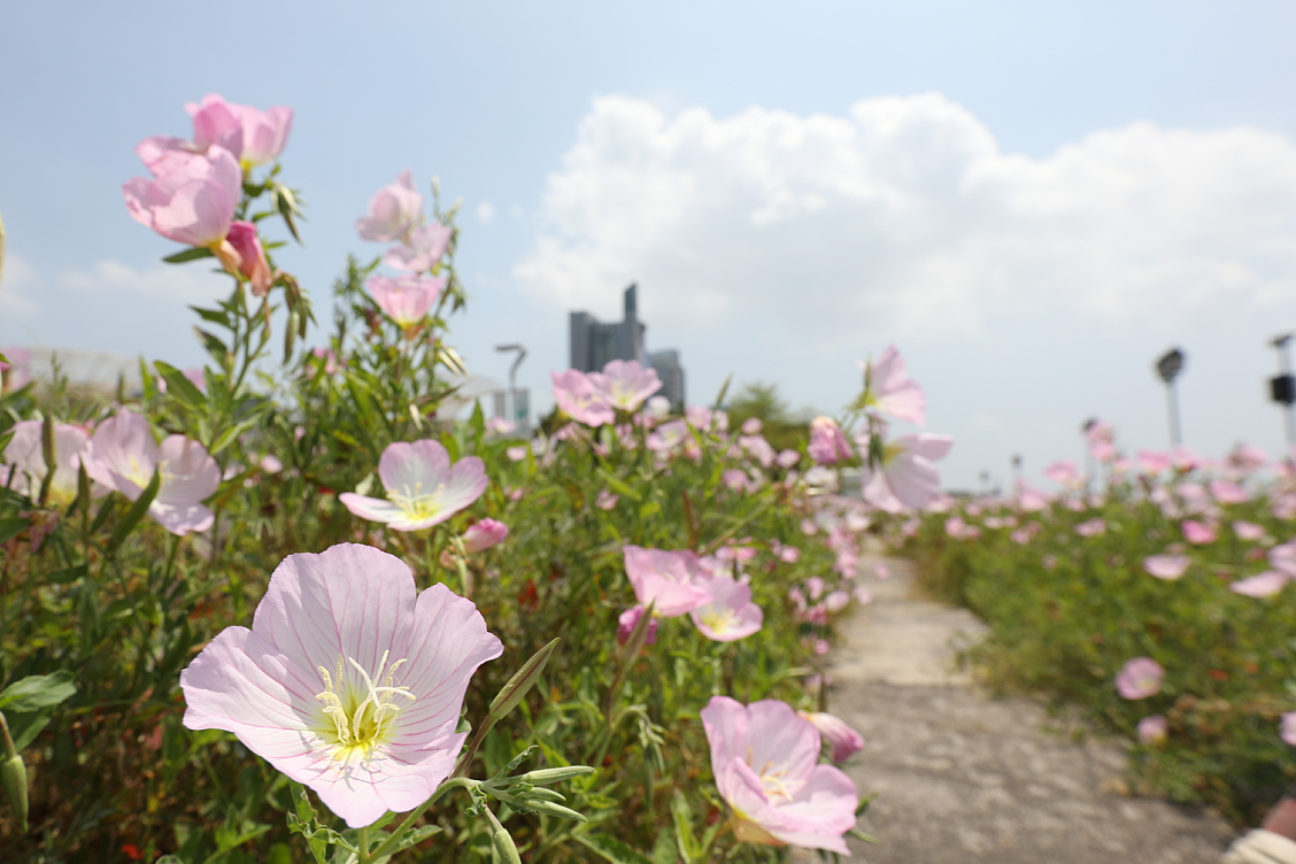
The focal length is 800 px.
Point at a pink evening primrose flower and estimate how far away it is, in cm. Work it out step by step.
Pixel: (346, 680)
Edge pixels: (182, 677), (495, 657)
Apparent size = sqrt((495 - 182)**2 + (677 - 657)**2) = 314 px
Physical size ~ 5.8 cm
Depth = focal length * physical size / apparent size = 800 * 5.8 / 314 = 14.8 cm
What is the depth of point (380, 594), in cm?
15.1
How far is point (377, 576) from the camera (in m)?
0.151
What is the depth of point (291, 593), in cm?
14.9
